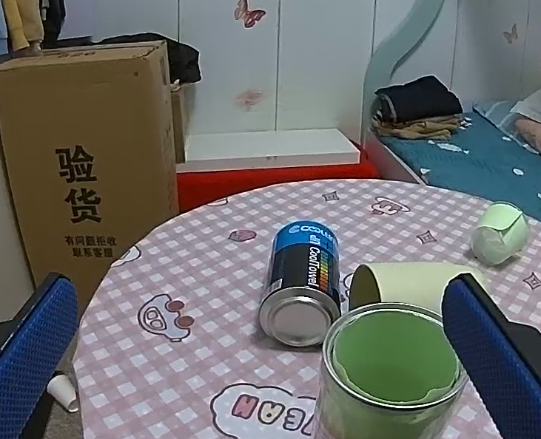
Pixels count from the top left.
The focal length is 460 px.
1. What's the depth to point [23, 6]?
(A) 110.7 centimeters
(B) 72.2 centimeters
A
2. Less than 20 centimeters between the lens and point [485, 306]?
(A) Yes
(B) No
A
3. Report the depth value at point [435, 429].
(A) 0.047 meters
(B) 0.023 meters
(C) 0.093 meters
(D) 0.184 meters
D
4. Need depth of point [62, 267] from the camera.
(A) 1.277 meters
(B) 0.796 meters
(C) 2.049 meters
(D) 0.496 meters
A
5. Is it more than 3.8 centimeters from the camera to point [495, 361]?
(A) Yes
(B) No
A
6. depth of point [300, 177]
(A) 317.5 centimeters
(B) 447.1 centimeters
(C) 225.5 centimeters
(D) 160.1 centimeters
D
